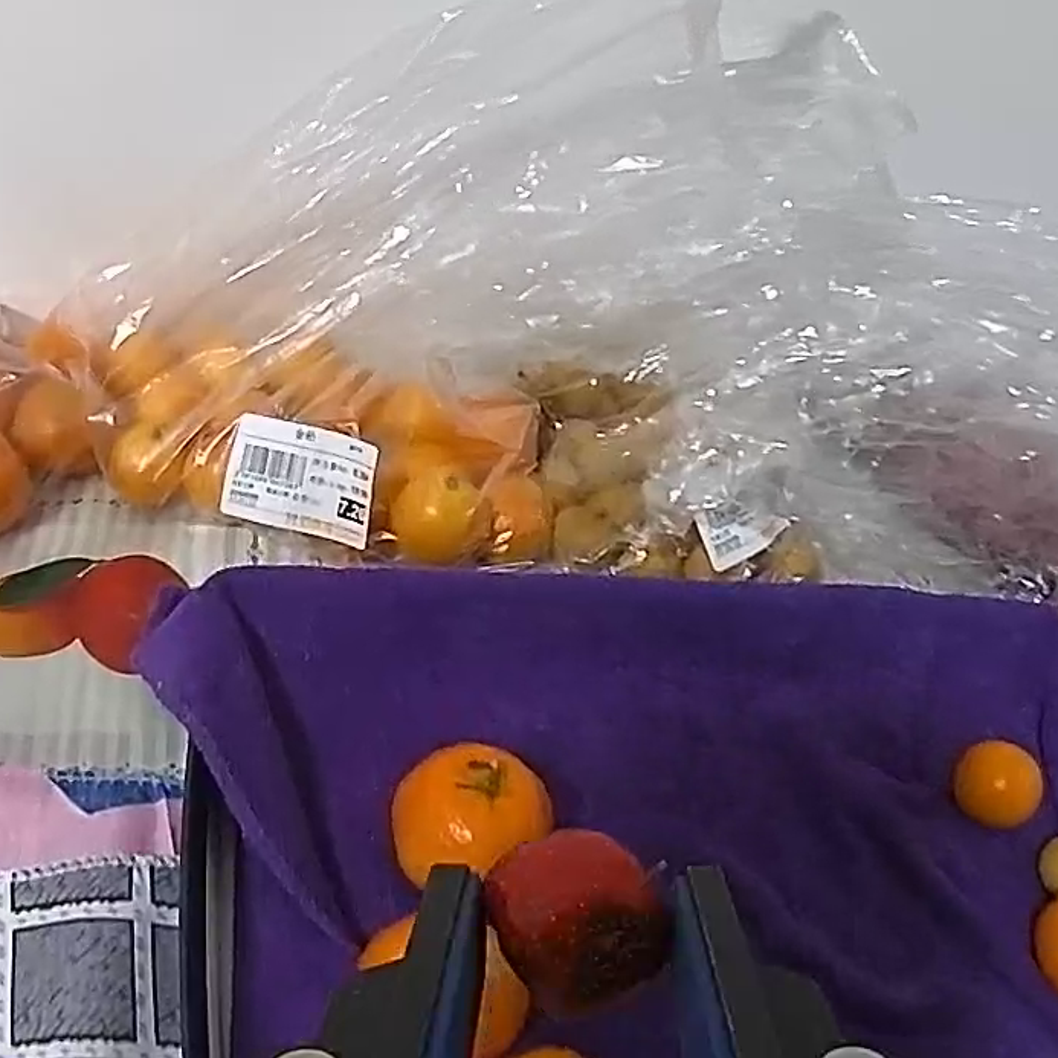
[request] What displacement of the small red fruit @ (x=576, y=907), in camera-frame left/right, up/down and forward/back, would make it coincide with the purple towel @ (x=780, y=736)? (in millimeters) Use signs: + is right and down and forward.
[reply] 71, -4, 203
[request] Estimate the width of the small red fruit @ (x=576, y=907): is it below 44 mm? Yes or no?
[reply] yes
